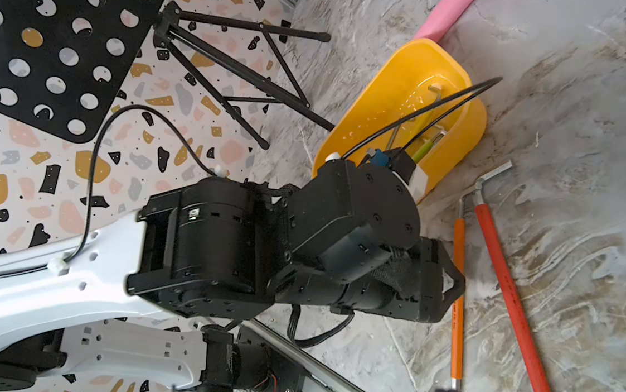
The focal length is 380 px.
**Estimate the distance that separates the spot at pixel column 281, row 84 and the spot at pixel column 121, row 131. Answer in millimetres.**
355 millimetres.

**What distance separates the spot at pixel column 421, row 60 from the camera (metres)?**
0.494 metres.

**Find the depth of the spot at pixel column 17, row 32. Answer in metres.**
0.474 metres.

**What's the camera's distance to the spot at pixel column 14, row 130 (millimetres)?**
666 millimetres.

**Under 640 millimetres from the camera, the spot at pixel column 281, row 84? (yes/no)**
No.

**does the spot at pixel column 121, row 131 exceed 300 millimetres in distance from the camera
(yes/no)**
Yes.

